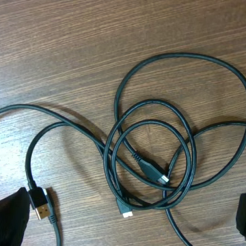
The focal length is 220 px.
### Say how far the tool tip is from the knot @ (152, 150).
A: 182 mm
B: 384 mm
A

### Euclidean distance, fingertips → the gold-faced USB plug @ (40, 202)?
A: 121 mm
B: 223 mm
B

